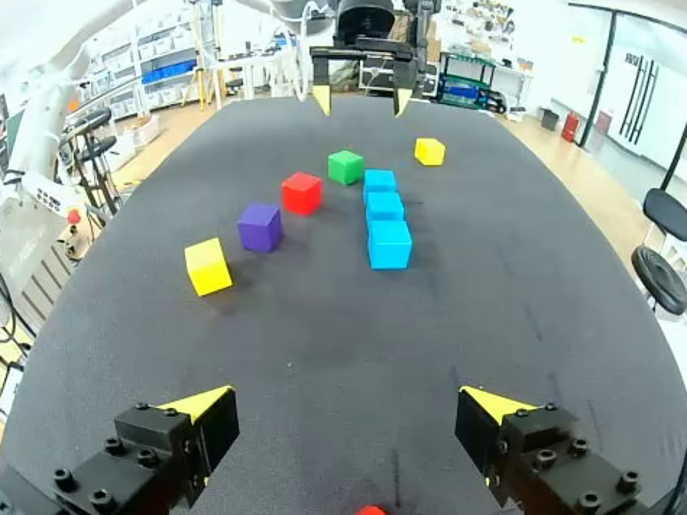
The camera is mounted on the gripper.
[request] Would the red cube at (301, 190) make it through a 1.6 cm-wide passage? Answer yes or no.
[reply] No.
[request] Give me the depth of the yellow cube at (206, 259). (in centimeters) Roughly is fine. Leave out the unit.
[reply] 21
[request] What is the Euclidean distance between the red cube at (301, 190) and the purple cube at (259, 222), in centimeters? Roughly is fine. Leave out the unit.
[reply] 6
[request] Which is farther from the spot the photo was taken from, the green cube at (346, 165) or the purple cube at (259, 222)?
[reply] green cube
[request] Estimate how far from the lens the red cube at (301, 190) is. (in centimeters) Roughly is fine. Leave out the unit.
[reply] 28
